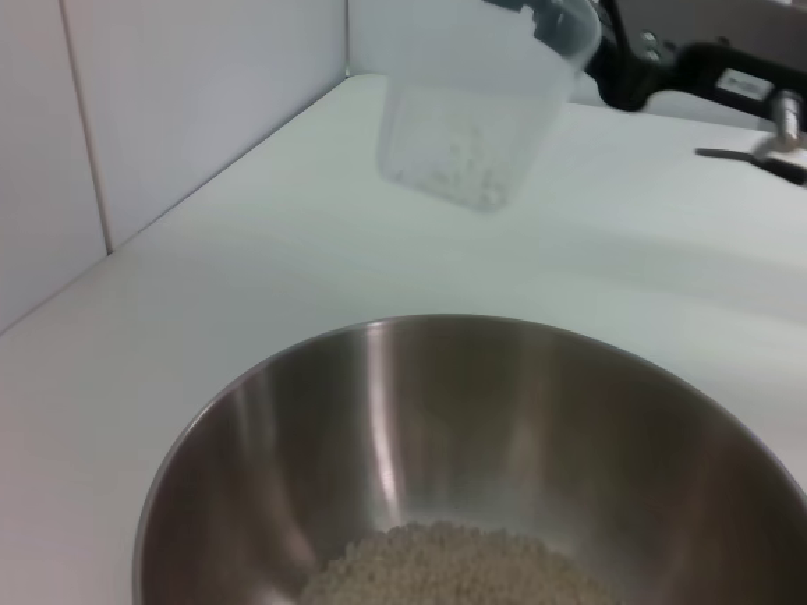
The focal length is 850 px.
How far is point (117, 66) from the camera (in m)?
0.545
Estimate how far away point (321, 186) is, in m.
0.667
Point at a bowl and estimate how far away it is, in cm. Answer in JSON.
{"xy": [530, 430], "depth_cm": 37.9}
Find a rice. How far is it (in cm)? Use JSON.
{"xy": [439, 563], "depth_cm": 36.6}
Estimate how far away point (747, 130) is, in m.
0.744
